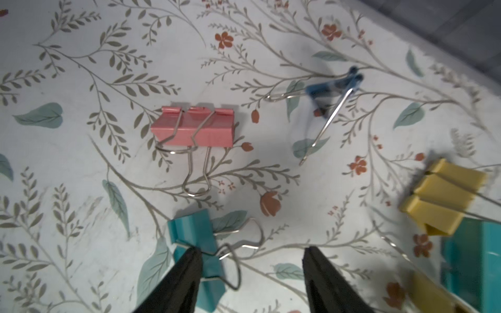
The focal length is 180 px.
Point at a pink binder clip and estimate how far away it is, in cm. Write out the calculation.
Position in the image: (176, 131)
Edge pixels: (191, 196), (192, 107)
Size in pixels = √((192 − 191)² + (196 − 107)²) = 89 px
True size ≈ 5.9 cm
Distance = focal length × true size / size in pixels = 180 × 5.9 / 89 = 11.9 cm
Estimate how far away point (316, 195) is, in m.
0.129
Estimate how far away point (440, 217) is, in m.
0.117
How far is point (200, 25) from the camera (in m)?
0.144
